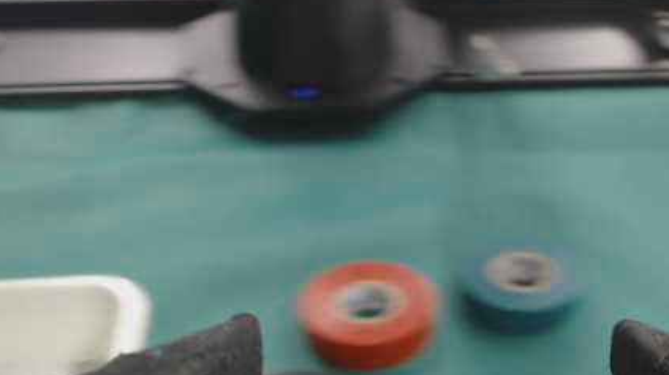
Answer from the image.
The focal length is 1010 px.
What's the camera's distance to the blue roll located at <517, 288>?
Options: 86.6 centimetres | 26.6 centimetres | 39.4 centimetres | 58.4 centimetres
58.4 centimetres
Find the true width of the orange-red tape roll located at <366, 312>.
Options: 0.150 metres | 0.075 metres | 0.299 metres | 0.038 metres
0.075 metres
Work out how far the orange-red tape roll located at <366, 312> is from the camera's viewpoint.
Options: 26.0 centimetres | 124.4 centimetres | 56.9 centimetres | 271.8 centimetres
56.9 centimetres
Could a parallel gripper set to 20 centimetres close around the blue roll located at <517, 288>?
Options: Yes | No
Yes
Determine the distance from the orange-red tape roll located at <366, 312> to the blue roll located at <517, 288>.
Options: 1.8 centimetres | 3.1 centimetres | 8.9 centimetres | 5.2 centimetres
8.9 centimetres
